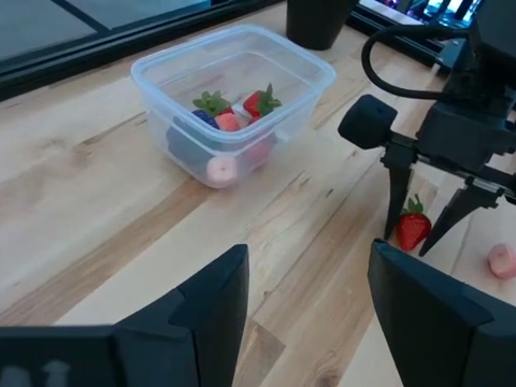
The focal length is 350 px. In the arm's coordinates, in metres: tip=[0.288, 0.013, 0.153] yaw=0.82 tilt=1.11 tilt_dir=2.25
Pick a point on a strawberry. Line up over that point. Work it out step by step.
Strawberry: at (413, 229)
Going straight down, the gripper lands: below the picture
Offset right in the picture ~ 0.154 m
Offset up in the picture ~ 0.133 m
Picture right, in the arm's axes = (cos(yaw), sin(yaw)) = (cos(0.82), sin(0.82)) = (0.682, 0.731)
Picture up, in the arm's axes = (-sin(yaw), cos(yaw)) = (-0.731, 0.682)
Move = offset right * picture right + offset up * picture up = 0.154 * (0.682, 0.731) + 0.133 * (-0.731, 0.682) = (0.008, 0.203) m
Goal = tip + move = (0.288, 0.013) + (0.008, 0.203) = (0.296, 0.216) m
Distance to move = sqrt(0.008**2 + 0.203**2) = 0.203 m
Already lined up (within 0.02 m)? 0.203 >= 0.02, so no
